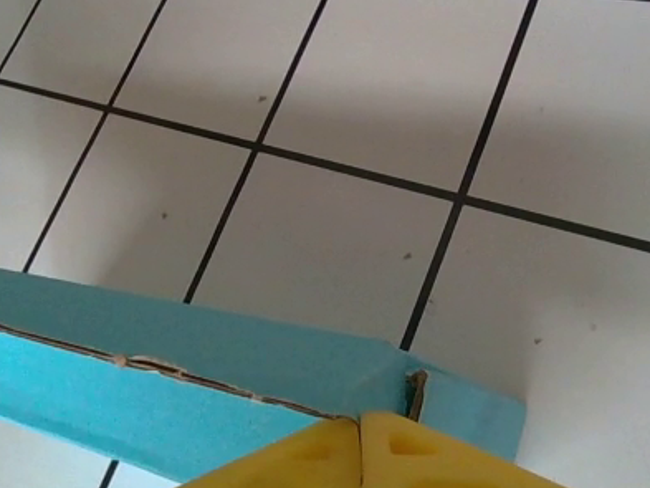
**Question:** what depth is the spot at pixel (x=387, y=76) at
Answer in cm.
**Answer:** Close to 28.4 cm.

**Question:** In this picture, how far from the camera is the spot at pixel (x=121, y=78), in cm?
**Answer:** It's roughly 35.0 cm from the lens.

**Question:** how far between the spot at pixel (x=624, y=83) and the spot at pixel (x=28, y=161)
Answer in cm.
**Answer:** That's roughly 29.9 cm.

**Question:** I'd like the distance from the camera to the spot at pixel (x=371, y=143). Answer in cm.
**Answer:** The camera is 27.7 cm from the spot at pixel (x=371, y=143).

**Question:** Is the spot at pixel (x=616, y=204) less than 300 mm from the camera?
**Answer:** Yes

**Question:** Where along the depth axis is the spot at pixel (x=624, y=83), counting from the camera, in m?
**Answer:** The depth is 0.242 m.

